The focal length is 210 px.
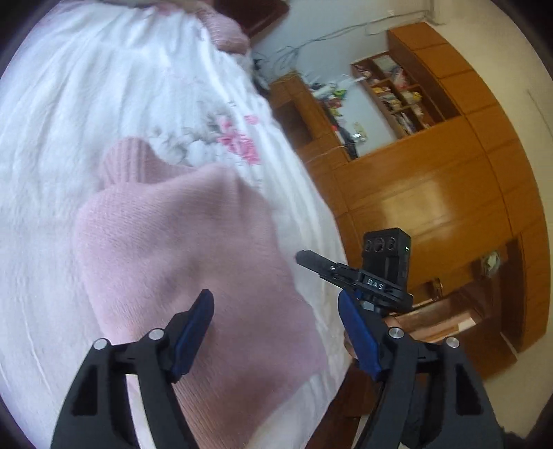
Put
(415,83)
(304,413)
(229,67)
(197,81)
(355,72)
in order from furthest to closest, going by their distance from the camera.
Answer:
1. (355,72)
2. (415,83)
3. (229,67)
4. (197,81)
5. (304,413)

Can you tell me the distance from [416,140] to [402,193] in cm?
48.3

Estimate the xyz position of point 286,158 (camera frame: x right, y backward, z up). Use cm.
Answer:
(2.9, -57.8, 21.8)

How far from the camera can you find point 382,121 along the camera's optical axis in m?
1.913

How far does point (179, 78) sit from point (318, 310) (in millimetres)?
519

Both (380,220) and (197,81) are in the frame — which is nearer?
(197,81)

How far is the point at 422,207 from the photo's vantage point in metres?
1.344

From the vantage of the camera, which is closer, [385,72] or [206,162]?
[206,162]

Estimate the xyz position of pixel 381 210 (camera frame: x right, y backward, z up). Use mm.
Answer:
(825, -1508, 189)

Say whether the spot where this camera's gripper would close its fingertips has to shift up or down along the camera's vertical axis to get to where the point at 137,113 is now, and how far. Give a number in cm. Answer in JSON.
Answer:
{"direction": "up", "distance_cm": 17.8}

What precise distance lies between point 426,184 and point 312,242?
1.414 meters

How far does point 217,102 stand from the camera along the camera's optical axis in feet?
1.159

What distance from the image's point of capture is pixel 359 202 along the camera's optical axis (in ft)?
5.214

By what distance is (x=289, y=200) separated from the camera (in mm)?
470

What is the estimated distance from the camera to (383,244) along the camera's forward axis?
0.291 meters

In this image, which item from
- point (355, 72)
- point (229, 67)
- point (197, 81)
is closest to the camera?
point (197, 81)

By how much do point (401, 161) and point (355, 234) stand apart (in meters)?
0.722

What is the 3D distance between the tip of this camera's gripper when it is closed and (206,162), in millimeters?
214

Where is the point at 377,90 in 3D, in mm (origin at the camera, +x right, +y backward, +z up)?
(1123, -1742, 1590)

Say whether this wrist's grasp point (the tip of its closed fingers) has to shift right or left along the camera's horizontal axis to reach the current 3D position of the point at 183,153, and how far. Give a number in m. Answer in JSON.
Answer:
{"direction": "left", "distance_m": 0.117}

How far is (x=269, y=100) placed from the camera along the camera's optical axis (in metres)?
1.872

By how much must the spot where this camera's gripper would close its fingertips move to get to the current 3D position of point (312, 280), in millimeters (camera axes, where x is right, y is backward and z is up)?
(74, -295, -60)

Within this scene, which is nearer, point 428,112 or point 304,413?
point 304,413

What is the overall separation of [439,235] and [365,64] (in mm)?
2071

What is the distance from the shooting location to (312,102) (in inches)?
67.09

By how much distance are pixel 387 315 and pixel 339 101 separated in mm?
2567

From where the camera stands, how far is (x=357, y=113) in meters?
2.058
